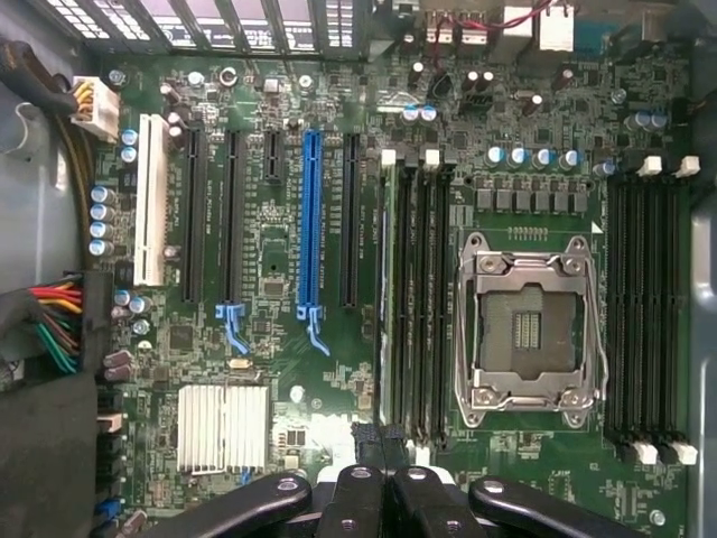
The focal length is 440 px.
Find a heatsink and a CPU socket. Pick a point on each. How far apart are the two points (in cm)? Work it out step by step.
Heatsink: at (222, 437), depth ≈ 22.2 cm
CPU socket: at (527, 330), depth ≈ 23.3 cm
Offset in the image plane ≈ 16.7 cm
Depth offset = 23.3 − 22.2 = 1.1 cm
Distance = √(offset in the image plane² + depth offset²) = √(16.7² + 1.1²) = 16.7 cm
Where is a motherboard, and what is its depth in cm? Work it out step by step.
Position in the image: (267, 275)
Opposite edges: (116, 290), (686, 292)
Size in the image = √((686 − 116)² + (292 − 290)²) = 570 px
Actual size ≈ 30.4 cm
Distance from the camera = focal length × actual size ÷ size in the image = 440 × 30.4 ÷ 570 = 23.5 cm
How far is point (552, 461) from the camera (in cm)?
23.5
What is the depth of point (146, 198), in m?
0.220
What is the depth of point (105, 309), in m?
0.221
